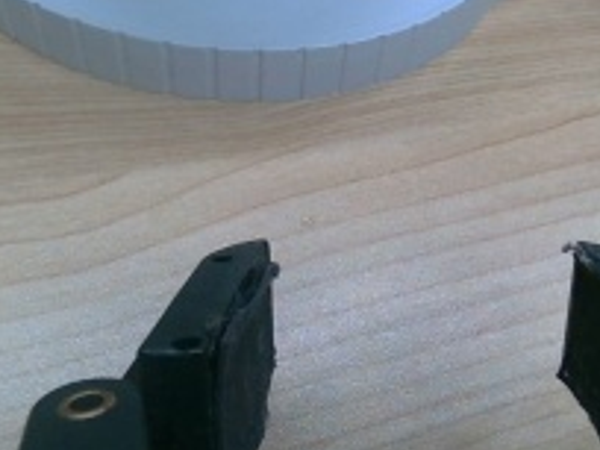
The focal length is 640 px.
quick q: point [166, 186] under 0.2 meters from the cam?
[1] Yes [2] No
[1] Yes
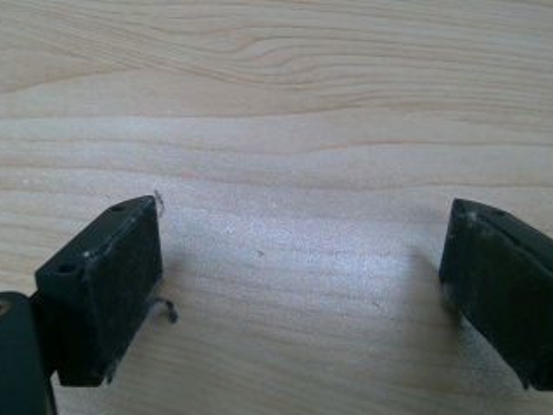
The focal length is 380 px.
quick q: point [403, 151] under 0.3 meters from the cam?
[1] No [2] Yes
[2] Yes
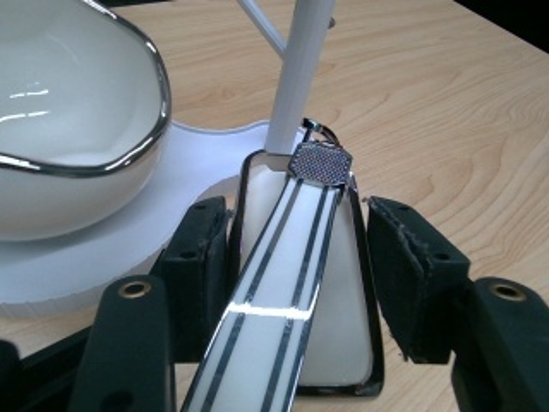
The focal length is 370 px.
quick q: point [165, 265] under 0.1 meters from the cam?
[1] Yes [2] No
[1] Yes
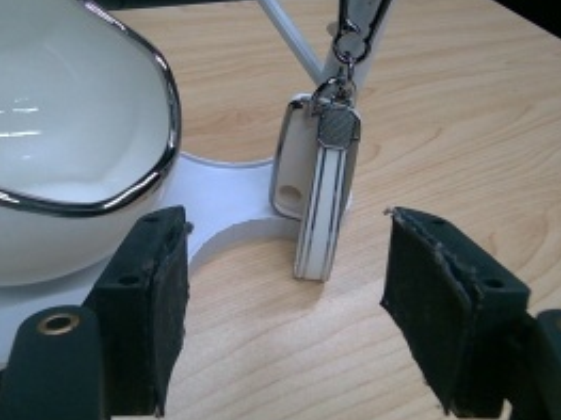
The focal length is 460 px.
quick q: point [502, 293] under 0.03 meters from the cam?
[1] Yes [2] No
[2] No
